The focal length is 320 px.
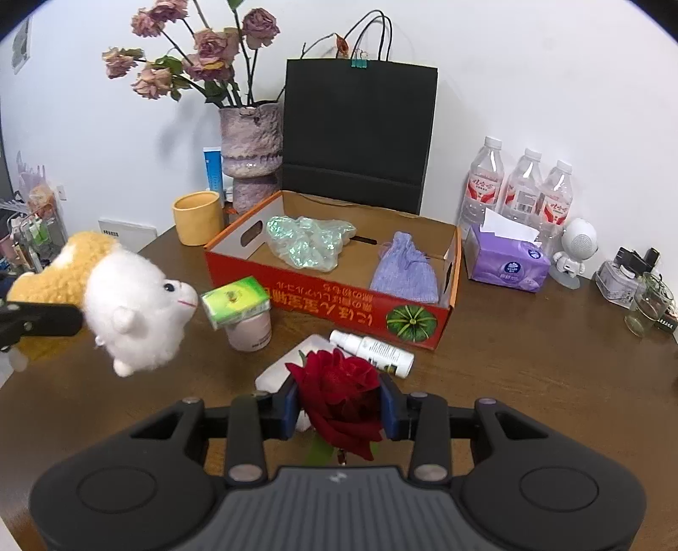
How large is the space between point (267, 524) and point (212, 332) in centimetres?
37.2

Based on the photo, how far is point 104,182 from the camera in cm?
89.1

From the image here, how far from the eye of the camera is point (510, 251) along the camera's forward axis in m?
0.45

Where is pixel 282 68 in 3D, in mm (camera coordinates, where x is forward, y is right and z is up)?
(513, -119, 496)

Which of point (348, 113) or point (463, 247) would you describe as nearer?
point (348, 113)

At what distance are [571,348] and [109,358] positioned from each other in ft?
2.18

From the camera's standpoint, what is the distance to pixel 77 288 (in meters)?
0.14

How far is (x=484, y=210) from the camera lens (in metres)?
0.51

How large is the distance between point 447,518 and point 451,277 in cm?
38.1

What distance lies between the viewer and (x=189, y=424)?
0.07 meters

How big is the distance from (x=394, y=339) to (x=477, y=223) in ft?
0.99

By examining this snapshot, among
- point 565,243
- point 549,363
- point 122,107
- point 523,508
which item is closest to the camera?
point 523,508

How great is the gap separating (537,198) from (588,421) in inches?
15.42

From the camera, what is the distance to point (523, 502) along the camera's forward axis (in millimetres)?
42

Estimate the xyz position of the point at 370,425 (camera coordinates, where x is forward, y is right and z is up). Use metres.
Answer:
(0.123, 0.013, -0.049)

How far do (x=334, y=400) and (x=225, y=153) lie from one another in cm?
59.2

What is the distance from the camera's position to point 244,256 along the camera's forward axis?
498mm

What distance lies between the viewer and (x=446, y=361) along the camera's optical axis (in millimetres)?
365

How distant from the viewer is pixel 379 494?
0.05 meters

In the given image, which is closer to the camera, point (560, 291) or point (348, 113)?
point (348, 113)

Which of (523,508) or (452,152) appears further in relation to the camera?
(452,152)

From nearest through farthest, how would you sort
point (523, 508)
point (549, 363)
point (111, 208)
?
point (523, 508)
point (549, 363)
point (111, 208)

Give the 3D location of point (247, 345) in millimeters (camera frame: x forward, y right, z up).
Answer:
(356, -107, -46)
